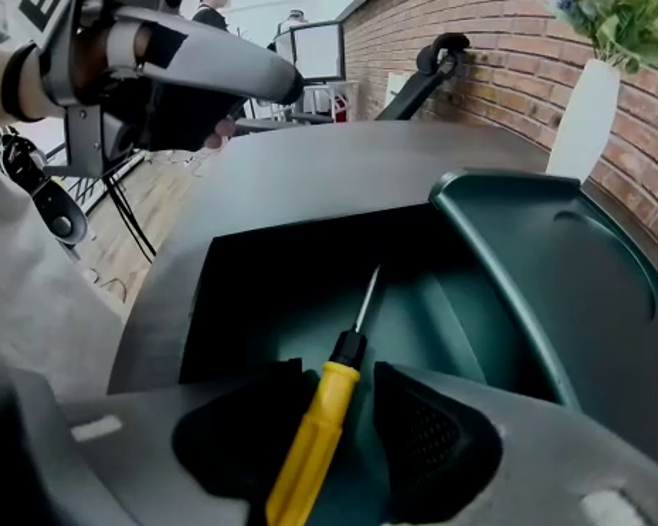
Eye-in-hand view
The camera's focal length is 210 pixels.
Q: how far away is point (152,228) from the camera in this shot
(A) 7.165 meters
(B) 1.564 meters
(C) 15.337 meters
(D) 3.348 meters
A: B
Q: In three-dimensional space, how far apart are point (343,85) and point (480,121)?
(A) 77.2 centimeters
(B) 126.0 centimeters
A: B
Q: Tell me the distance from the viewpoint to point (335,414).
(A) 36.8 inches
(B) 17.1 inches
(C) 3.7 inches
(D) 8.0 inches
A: C
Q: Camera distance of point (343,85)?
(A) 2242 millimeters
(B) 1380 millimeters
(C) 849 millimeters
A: B
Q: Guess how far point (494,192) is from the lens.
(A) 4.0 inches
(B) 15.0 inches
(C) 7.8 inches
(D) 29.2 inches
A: A
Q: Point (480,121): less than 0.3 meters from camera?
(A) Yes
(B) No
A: B
